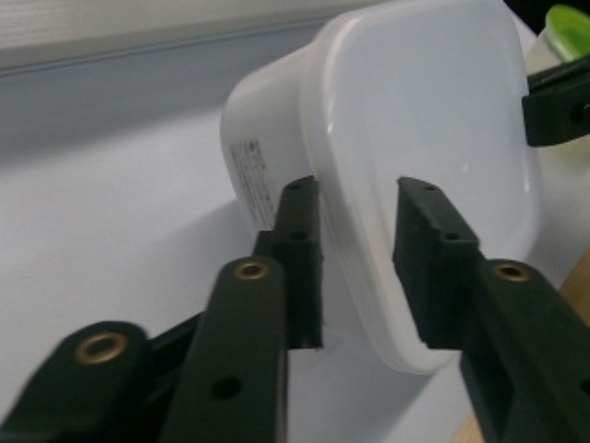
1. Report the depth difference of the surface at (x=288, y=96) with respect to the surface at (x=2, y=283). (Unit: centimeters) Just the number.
-2.6
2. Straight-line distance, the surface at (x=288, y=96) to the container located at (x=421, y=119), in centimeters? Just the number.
4.7
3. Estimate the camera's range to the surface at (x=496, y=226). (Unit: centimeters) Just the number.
16.4
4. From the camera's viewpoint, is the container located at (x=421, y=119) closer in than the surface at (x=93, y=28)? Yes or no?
Yes.
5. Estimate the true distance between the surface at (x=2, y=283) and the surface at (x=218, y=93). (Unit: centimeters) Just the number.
13.2
